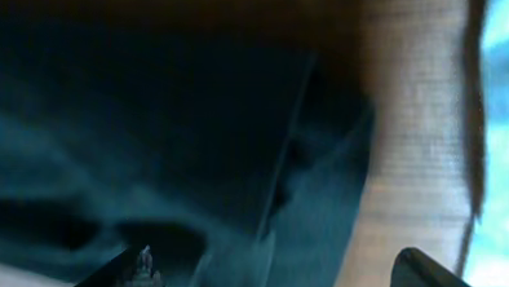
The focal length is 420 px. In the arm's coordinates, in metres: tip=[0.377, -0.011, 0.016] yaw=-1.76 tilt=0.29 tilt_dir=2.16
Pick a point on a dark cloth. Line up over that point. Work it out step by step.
Dark cloth: pixel (74, 140)
Going straight down, the gripper lands at: (287, 206)
Offset right in the image ≈ -0.054 m
Offset up in the image ≈ 0.017 m
Image right, in the arm's axes = (cos(yaw), sin(yaw)) = (cos(-1.76), sin(-1.76)) = (-0.188, -0.982)
Image up, in the arm's axes = (-sin(yaw), cos(yaw)) = (0.982, -0.188)
Move = offset right × image right + offset up × image up = -0.054 × (-0.188, -0.982) + 0.017 × (0.982, -0.188) = (0.027, 0.050) m
Target = tip + move = (0.377, -0.011) + (0.027, 0.050) = (0.404, 0.039) m
Length of the move = √(0.027² + 0.050²) = 0.057 m
Lined up before moving (within 0.02 m)? 0.057 ≥ 0.02, so no
